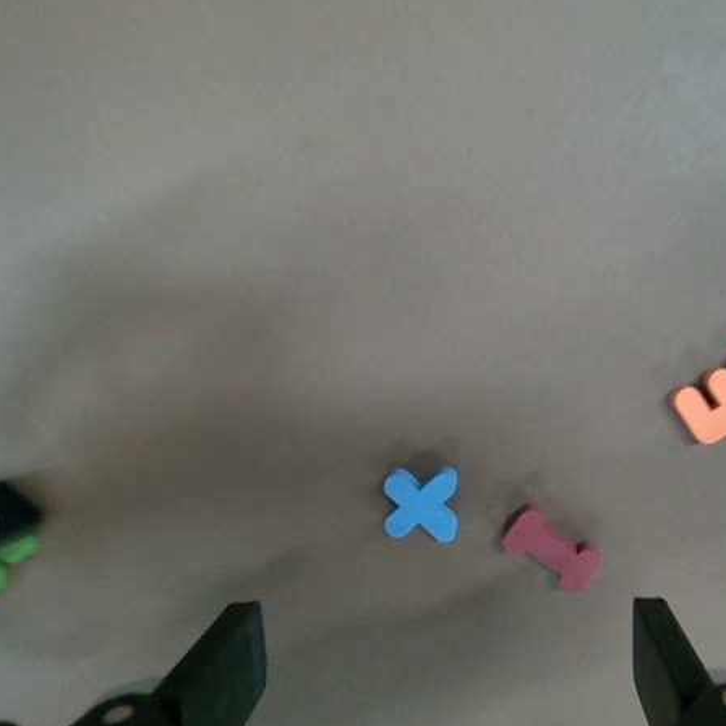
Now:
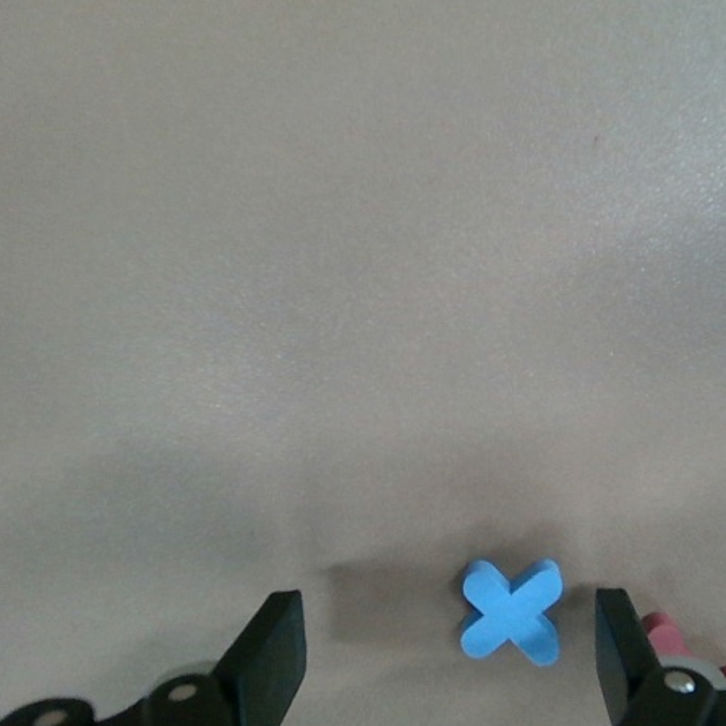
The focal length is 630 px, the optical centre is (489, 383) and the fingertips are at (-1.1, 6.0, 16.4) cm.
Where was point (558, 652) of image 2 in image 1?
[455, 531]
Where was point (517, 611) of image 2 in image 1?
[424, 503]
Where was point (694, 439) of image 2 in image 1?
[553, 376]
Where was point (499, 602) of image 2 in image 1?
[411, 496]
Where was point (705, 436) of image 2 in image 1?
[561, 374]
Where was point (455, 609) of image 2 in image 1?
[380, 503]
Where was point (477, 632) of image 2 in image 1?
[395, 519]
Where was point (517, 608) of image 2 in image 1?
[424, 500]
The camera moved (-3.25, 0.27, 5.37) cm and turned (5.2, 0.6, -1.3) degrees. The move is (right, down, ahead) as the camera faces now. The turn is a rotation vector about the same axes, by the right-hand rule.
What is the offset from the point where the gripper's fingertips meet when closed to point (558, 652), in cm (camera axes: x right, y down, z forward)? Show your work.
In image 1: (455, 531)
Lens distortion: small
With the camera's turn undone = (455, 531) rotated by (-5.2, -0.6, 1.3) degrees = (443, 592)
Parallax in x = 443 - 558 = -115 px
Pixels from centre = 443 - 489 = -46 px
Depth = (focal length · move right - pixels from centre · move ahead) / parallax = (630 · (-3.25) - (-46) · 5.37) / (-115) = (-2047.5 - (-247.02)) / (-115) = -1800.48 / (-115) = 15.7 cm
Right of the camera = (x - centre x) · depth / focal length = (558 - 489) · 15.7 / 630 = 1.7 cm
Down from the camera = (y - centre y) · depth / focal length = (652 - 383) · 15.7 / 630 = 6.7 cm
From the fingertips = (right, down, depth) - fingertips = (1.7, 6.7, 15.7) - (-1.1, 6.0, 16.4) = (2.8, 0.7, -0.7) cm
Between the fingers? maybe
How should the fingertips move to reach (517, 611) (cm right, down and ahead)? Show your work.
In image 1: (424, 503)
Lens distortion: small
With the camera's turn undone = (424, 503) rotated by (-5.2, -0.6, 1.3) degrees = (412, 562)
Parallax in x = 412 - 517 = -105 px
Pixels from centre = 412 - 489 = -77 px
Depth = (focal length · move right - pixels from centre · move ahead) / parallax = (630 · (-3.25) - (-77) · 5.37) / (-105) = (-2047.5 - (-413.49)) / (-105) = -1634.01 / (-105) = 15.6 cm
Right of the camera = (x - centre x) · depth / focal length = (517 - 489) · 15.6 / 630 = 0.7 cm
Down from the camera = (y - centre y) · depth / focal length = (611 - 383) · 15.6 / 630 = 5.6 cm
From the fingertips = (right, down, depth) - fingertips = (0.7, 5.6, 15.6) - (-1.1, 6.0, 16.4) = (1.8, -0.4, -0.8) cm
Between the fingers? yes
